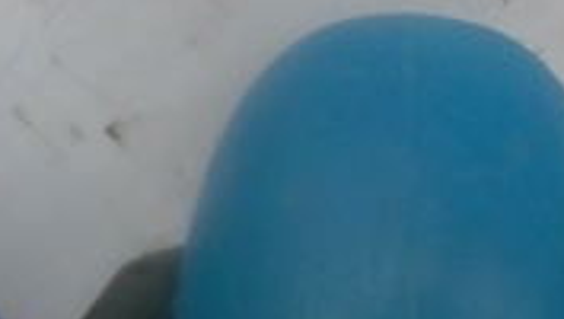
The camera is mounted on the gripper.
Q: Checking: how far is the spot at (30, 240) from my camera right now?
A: Roughly 24.8 centimeters.
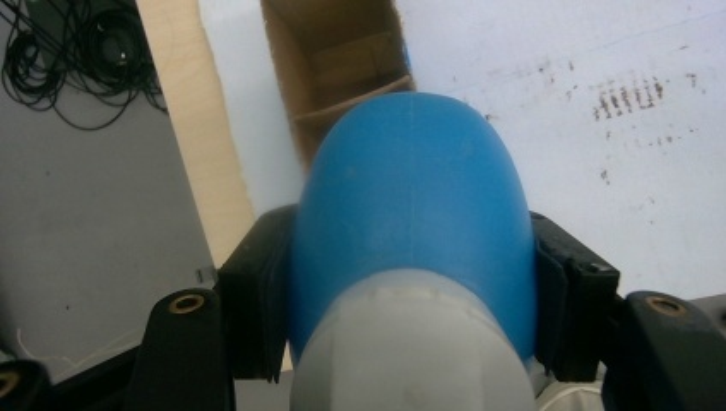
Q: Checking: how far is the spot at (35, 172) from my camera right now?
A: Roughly 126.3 centimeters.
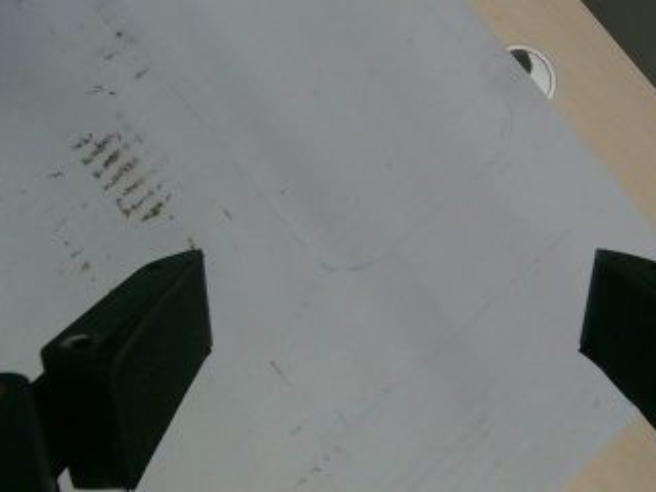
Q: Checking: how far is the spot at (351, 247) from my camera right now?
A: Roughly 30.1 centimeters.
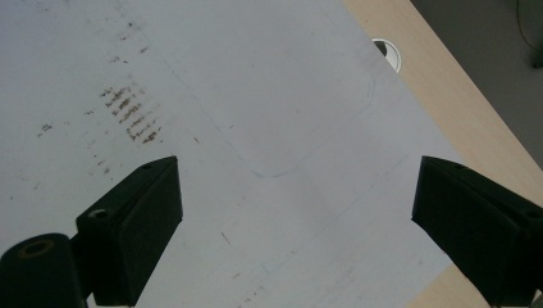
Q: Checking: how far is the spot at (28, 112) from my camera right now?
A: Roughly 28.1 centimeters.
